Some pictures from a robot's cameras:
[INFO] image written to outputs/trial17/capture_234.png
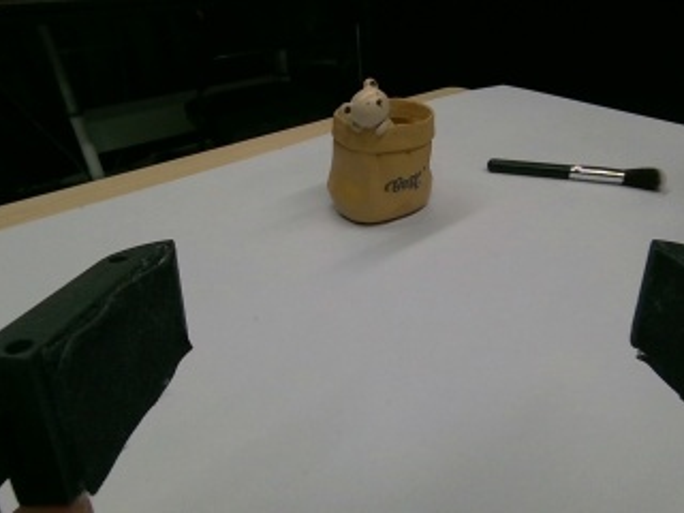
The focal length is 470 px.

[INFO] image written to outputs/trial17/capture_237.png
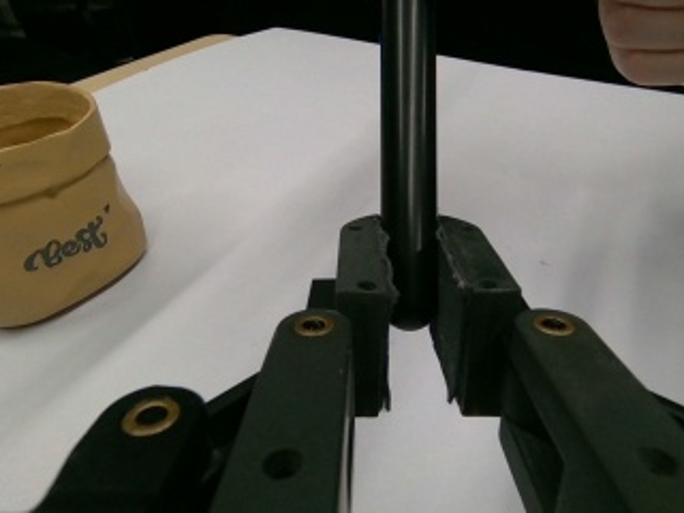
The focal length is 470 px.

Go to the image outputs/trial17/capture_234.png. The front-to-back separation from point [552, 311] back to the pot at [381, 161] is 6.4 centimetres.
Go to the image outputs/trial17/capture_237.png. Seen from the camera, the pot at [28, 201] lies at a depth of 18.3 centimetres.
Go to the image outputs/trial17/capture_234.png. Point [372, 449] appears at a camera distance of 20.5 centimetres.
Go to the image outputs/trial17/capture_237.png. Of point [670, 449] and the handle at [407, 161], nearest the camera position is point [670, 449].
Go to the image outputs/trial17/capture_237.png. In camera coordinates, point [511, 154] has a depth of 32.0 centimetres.
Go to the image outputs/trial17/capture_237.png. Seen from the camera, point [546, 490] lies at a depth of 6.4 centimetres.
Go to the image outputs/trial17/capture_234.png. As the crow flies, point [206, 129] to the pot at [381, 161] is 114.9 centimetres.
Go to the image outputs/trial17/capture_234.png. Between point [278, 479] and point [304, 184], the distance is 28.8 centimetres.
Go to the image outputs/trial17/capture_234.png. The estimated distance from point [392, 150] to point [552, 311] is 15.5 centimetres.
